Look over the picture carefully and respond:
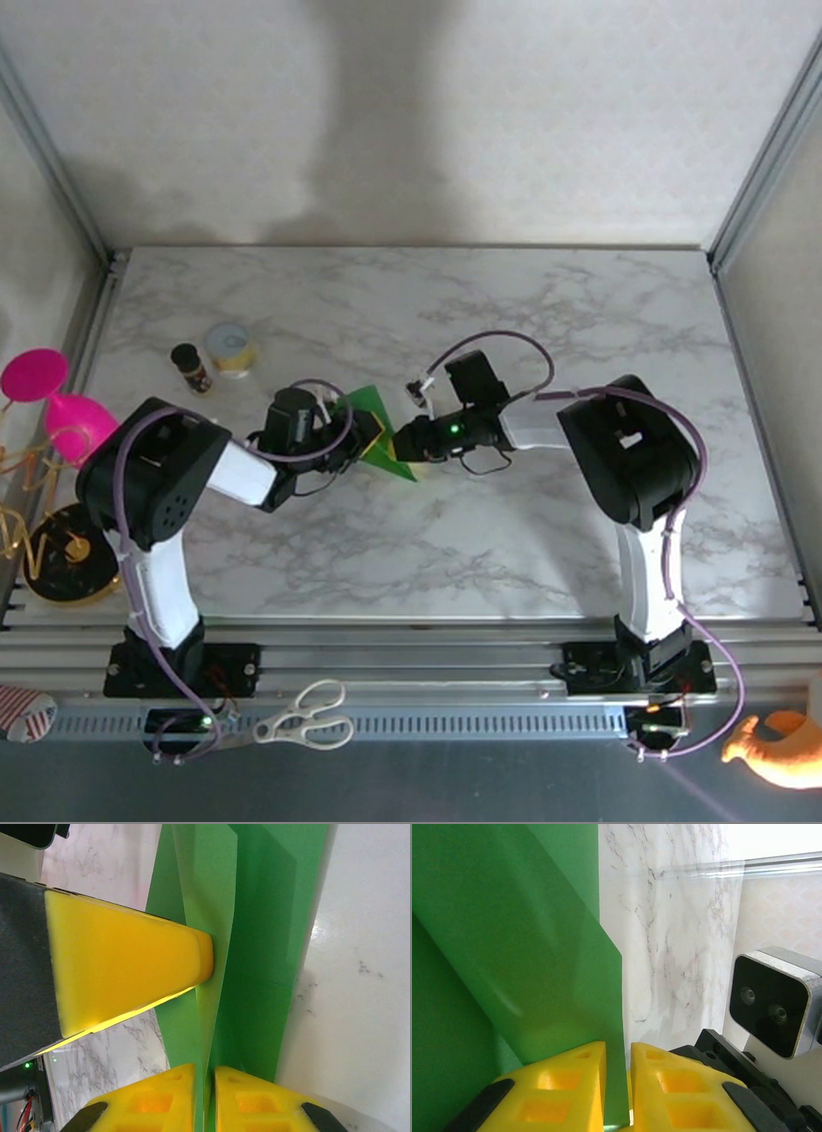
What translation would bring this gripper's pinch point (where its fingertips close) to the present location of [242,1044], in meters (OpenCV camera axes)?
(0.013, -0.012, 0.000)

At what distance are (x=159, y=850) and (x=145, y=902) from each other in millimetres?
31

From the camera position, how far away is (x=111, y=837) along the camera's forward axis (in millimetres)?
202

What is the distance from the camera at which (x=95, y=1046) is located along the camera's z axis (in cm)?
21.2

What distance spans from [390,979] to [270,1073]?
0.045 meters

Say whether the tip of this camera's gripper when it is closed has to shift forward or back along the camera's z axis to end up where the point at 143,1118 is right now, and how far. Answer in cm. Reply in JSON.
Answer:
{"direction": "back", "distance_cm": 3.5}

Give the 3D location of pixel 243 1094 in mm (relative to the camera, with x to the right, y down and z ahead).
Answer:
(11, 32, 70)

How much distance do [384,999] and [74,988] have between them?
74 mm

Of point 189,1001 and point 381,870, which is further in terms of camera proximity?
point 189,1001

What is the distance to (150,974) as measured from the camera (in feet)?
0.215

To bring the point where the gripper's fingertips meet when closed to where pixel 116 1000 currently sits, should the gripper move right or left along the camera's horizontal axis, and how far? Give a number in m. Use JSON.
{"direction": "left", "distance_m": 0.022}

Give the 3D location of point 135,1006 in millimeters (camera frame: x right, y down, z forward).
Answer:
(-18, 7, 64)

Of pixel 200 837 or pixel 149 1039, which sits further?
pixel 149 1039

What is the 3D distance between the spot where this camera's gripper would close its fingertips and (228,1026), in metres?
0.020

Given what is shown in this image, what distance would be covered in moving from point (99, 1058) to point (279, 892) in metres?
0.188

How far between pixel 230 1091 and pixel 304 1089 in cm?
2.4

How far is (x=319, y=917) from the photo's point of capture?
0.075 m

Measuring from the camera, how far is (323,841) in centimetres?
7.3

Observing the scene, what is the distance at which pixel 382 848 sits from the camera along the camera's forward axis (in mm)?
63

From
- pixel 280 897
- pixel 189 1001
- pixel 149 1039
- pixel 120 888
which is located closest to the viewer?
pixel 280 897

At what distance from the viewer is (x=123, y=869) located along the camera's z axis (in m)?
0.182

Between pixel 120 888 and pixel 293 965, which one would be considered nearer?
pixel 293 965

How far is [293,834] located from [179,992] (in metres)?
0.061

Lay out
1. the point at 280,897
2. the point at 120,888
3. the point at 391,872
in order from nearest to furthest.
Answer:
the point at 391,872
the point at 280,897
the point at 120,888

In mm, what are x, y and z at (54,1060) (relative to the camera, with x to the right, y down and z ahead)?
(-195, 104, 323)

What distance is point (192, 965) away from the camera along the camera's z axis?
0.074 metres

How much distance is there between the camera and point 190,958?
0.239ft
